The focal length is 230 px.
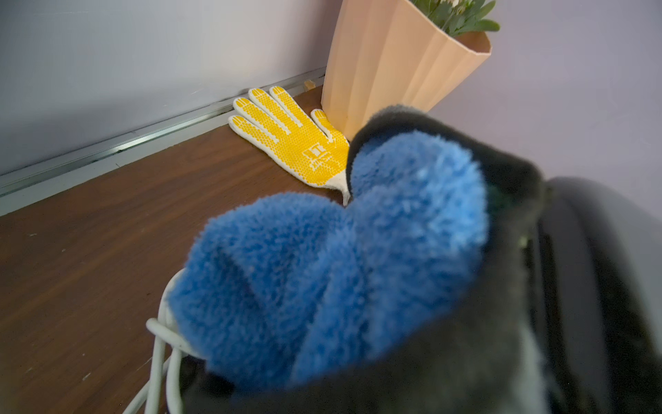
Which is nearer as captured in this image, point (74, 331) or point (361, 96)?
point (74, 331)

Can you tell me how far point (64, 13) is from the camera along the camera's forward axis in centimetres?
15.5

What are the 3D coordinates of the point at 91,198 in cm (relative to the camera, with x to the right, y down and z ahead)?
(-22.5, -1.9, 21.8)

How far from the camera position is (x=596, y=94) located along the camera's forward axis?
0.335 metres

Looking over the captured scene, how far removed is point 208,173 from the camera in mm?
272

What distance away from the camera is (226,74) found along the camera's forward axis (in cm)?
29.0

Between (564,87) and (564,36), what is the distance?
0.210 feet

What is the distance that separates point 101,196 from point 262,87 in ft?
0.798

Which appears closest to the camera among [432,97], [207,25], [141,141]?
[207,25]

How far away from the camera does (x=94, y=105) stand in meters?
0.207

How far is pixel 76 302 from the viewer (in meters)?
0.185

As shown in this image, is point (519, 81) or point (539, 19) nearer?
point (539, 19)

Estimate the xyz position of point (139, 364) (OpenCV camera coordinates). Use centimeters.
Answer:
(-15.3, 10.7, 18.4)

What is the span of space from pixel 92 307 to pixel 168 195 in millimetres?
109

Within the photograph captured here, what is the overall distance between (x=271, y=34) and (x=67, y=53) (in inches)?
8.05

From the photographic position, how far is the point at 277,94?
34.8 cm

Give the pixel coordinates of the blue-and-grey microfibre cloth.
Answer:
[340,264]

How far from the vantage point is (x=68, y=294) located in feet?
0.606
